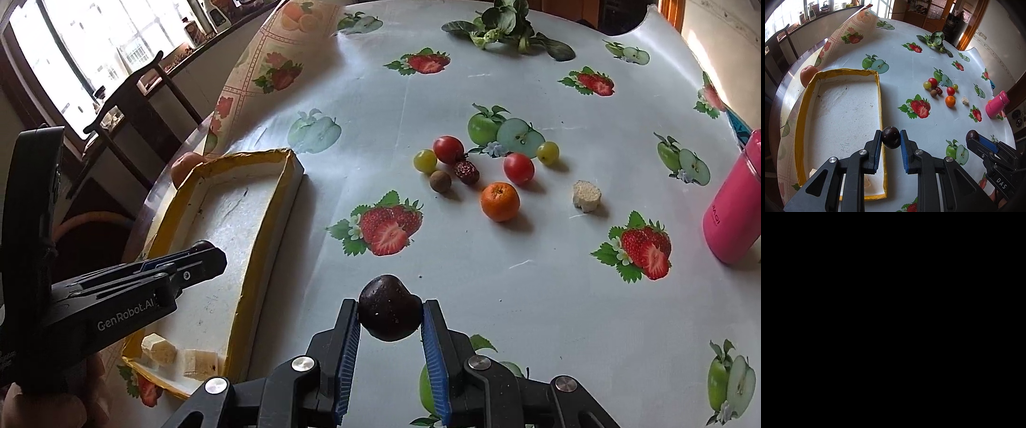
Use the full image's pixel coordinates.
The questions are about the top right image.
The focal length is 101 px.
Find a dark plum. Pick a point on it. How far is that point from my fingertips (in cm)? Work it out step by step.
Where the fingertips would meet: pixel (890, 133), depth: about 13.1 cm
Dark plum: pixel (891, 137), depth: about 10.7 cm
Ahead = object depth - fingertip depth = 10.7 - 13.1 = -2.4 cm
Right of the fingertips: about 0.1 cm
Down from the fingertips: about -0.1 cm
Straight-line distance = sqrt(ahead^2 + right^2 + down^2) = sqrt((-2.4)^2 + 0.1^2 + (-0.1)^2) = 2.4 cm
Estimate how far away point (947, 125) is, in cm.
24.7
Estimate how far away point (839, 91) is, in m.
0.246
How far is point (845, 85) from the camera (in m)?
0.257
